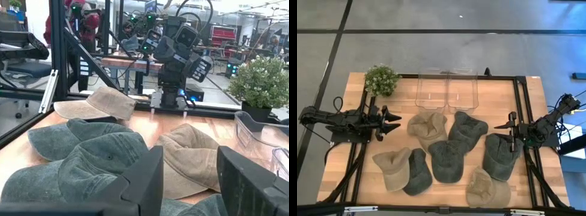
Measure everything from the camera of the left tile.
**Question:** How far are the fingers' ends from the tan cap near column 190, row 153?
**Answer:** 11.9 inches

